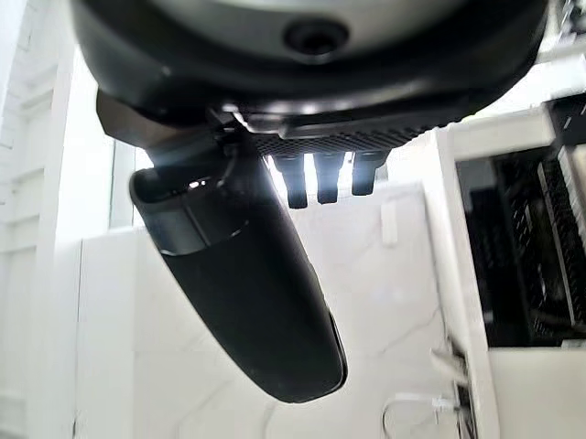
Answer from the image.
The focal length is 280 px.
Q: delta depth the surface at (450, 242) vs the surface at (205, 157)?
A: 683mm.
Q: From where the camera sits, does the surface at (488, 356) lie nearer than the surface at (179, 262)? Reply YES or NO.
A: NO.
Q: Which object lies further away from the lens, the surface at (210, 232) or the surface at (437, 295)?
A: The surface at (437, 295).
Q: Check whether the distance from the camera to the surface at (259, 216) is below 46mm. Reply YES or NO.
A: NO.
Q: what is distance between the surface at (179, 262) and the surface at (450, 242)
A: 817mm.
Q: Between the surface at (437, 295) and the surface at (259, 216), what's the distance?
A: 1319mm.
